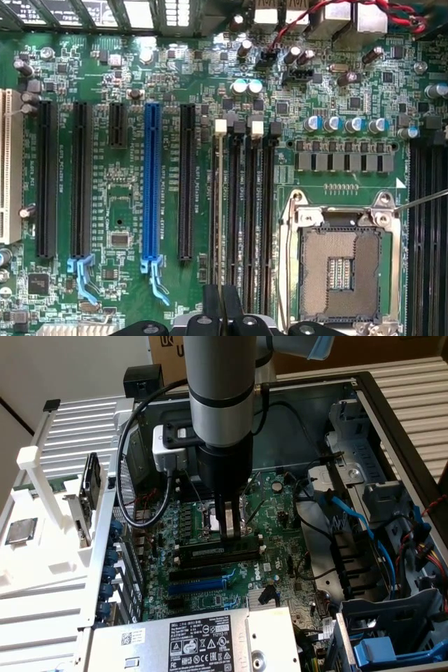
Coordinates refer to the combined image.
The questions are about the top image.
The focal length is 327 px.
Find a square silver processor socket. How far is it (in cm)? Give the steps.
Location: (343, 272)
Edges: (339, 322), (340, 228)
Apparent span = √((340 − 339)² + (322 − 228)²) = 94 px
Real span ≈ 5.9 cm
Distance = focal length × real span / apparent span = 327 × 5.9 / 94 = 20.5 cm
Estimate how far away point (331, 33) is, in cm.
19.2
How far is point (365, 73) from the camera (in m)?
0.204
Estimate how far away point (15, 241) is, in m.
0.186
